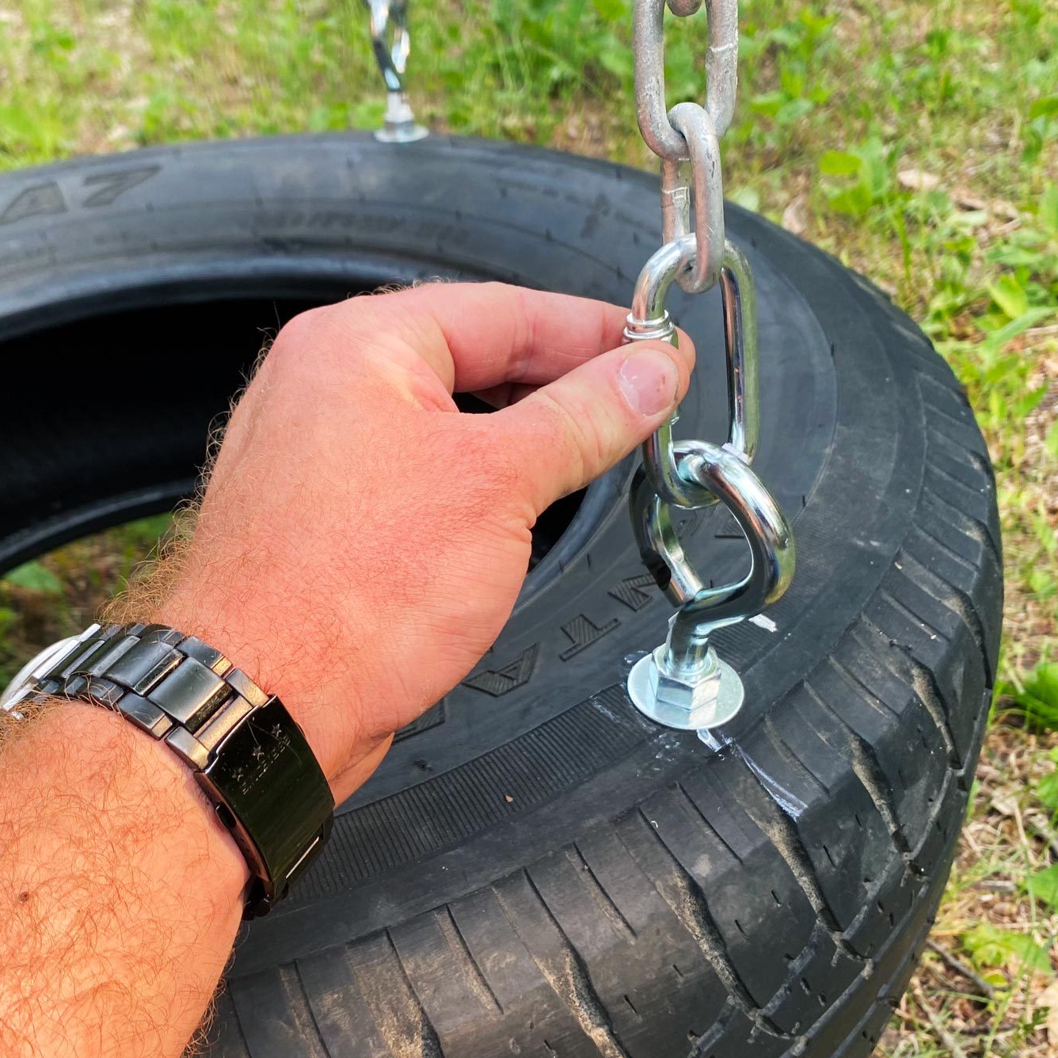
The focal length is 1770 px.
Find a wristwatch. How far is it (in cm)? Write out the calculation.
Position in the image: (203, 738)
Endpoints: (77, 633), (325, 842)
Span in pixels = √((325 - 77)² + (842 - 633)²) = 324 px
Physical span ≈ 6.3 cm
Depth = focal length × physical span / span in pixels = 1770 × 6.3 / 324 = 34.4 cm
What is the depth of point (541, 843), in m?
0.361
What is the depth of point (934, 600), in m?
0.411
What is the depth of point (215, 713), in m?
0.341
